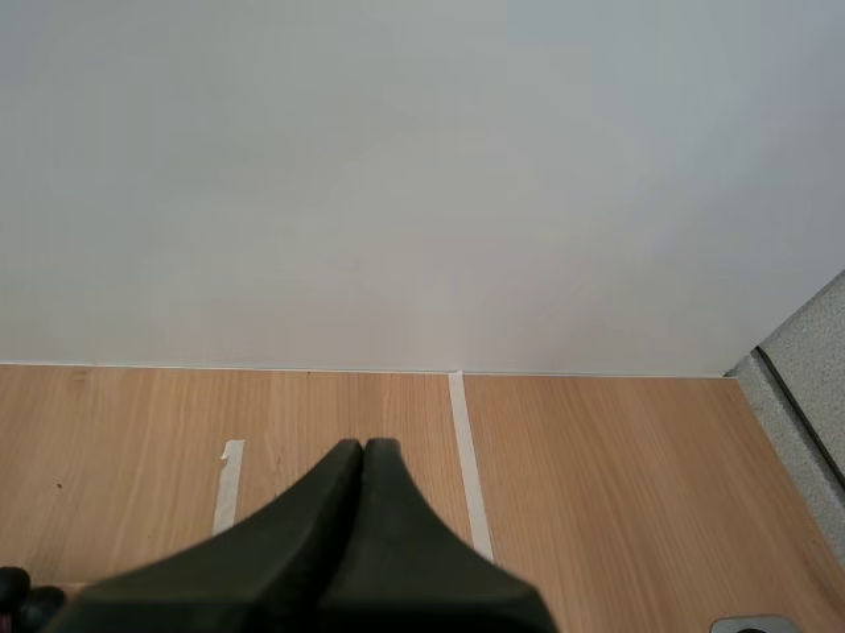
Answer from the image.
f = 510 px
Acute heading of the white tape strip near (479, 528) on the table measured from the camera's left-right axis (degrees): 84
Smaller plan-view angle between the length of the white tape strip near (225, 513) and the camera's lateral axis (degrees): 84
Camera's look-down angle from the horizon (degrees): 49
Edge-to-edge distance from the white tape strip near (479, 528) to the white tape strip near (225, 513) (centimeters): 15.2
